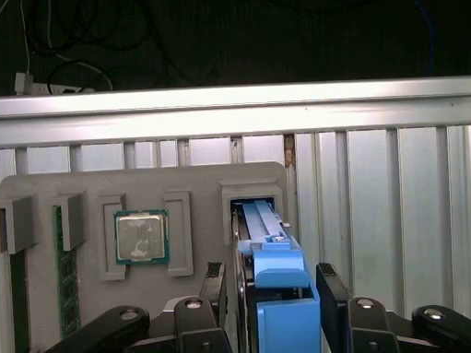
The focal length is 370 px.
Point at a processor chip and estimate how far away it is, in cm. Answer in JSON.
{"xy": [142, 237], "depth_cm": 25.0}
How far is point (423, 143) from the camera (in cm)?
28.2
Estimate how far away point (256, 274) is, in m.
0.12
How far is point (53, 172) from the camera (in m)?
0.26
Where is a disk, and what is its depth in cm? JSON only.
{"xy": [267, 233], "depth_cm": 15.7}
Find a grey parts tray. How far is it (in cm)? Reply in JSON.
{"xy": [78, 187], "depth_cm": 25.9}
